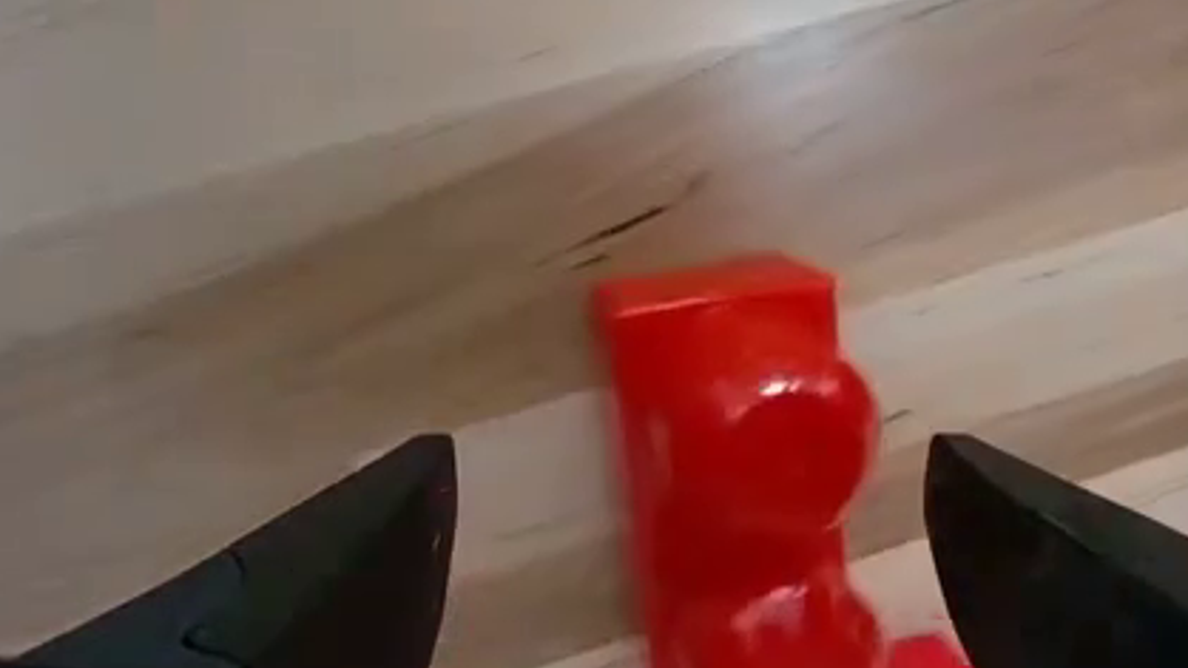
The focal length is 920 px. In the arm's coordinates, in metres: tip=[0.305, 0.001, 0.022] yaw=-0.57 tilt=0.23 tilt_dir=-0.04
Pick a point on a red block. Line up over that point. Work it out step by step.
Red block: at (757, 544)
Spot straight below the gripper: (688, 462)
Error right in the image ≈ 0.010 m
Error up in the image ≈ -0.012 m
Image right, in the arm's axes = (cos(yaw), sin(yaw)) = (cos(-0.57), sin(-0.57)) = (0.842, -0.540)
Image up, in the arm's axes = (-sin(yaw), cos(yaw)) = (0.540, 0.842)
Move = error right · image right + error up · image up = 0.010 · (0.842, -0.540) + (-0.012) · (0.540, 0.842) = (0.002, -0.016) m
Goal = tip + move = (0.305, 0.001) + (0.002, -0.016) = (0.307, -0.015) m
Distance to move = √(0.002² + (-0.016)²) = 0.016 m
Already lined up (within 0.02 m)? 0.016 < 0.02, so yes
